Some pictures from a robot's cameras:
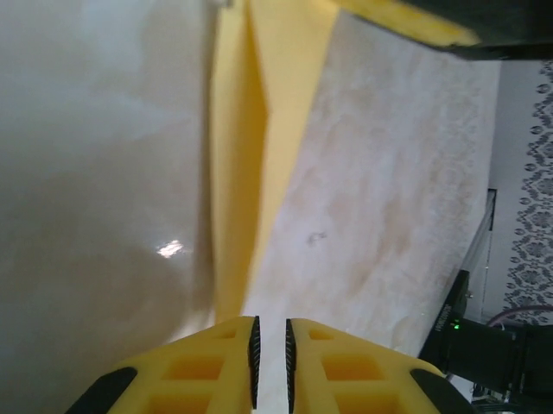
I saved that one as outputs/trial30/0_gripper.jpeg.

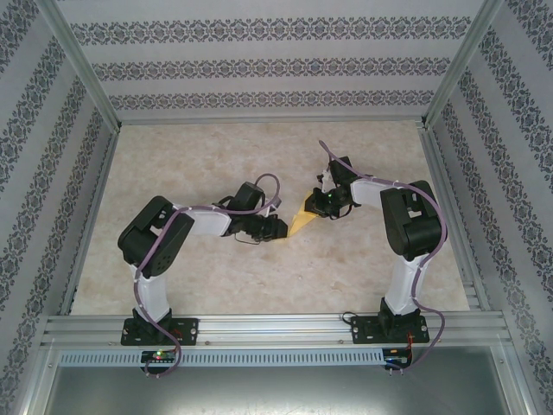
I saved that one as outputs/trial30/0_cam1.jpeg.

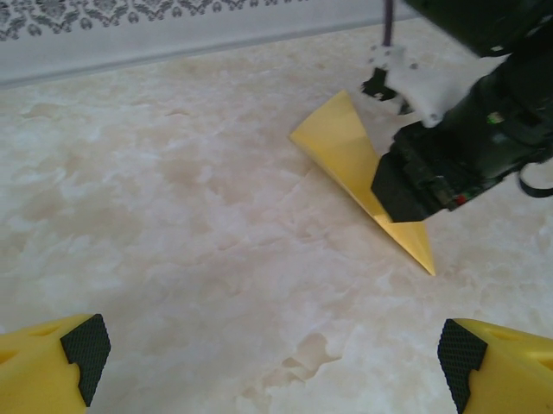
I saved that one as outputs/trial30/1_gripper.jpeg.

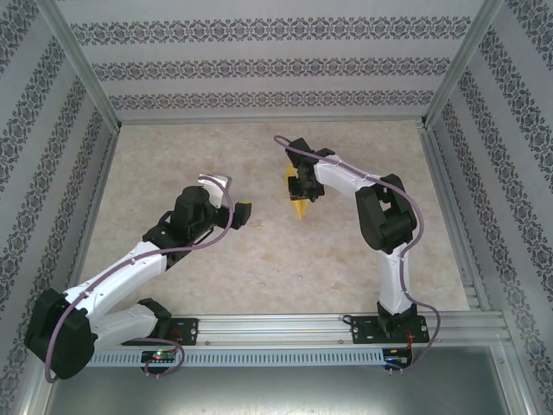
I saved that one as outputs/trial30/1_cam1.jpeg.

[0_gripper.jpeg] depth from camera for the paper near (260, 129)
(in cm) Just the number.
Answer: 11
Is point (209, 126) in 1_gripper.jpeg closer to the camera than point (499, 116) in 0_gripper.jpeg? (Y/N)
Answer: Y
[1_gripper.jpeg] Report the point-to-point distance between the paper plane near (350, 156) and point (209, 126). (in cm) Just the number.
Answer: 17
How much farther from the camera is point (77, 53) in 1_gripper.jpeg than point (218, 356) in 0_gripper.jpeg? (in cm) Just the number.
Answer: 38
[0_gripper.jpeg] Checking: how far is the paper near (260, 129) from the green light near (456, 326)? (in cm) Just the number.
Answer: 36
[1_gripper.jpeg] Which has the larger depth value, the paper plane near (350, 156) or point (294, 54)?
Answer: point (294, 54)
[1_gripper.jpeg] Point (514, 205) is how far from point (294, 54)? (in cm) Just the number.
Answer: 36
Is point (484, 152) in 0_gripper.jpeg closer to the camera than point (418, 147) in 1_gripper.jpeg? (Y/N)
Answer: N
